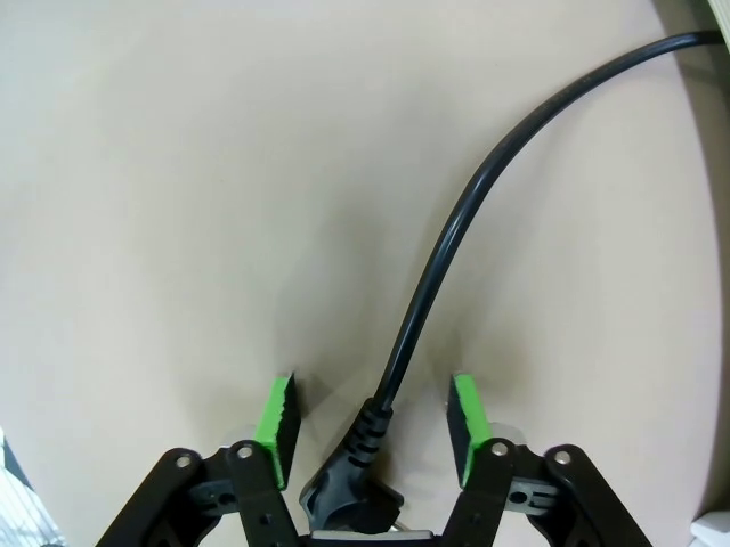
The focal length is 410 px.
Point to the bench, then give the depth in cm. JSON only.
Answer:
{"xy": [149, 171], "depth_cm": 14.3}

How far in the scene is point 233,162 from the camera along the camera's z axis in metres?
0.143

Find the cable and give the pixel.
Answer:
[416, 300]

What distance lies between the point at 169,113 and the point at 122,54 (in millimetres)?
41

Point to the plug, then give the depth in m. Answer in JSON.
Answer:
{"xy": [346, 491], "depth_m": 0.137}

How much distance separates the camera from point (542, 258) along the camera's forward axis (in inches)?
5.84

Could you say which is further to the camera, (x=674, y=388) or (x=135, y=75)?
(x=674, y=388)

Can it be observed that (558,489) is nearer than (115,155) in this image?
Yes

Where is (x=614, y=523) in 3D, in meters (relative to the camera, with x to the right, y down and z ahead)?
(0.053, 0.052, 0.066)

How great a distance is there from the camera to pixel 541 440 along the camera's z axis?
0.529 ft

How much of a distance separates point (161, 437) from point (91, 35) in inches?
7.31

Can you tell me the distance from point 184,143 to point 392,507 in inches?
6.31

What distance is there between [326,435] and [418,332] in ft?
0.195

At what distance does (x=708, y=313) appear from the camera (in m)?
0.151

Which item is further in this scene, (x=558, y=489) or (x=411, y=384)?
(x=411, y=384)

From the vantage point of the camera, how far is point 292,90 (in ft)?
0.456

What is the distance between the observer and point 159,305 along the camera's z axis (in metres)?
0.151

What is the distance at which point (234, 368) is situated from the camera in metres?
0.155

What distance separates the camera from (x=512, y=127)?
141mm

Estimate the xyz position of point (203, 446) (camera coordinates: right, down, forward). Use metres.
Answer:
(-0.070, 0.071, 0.161)
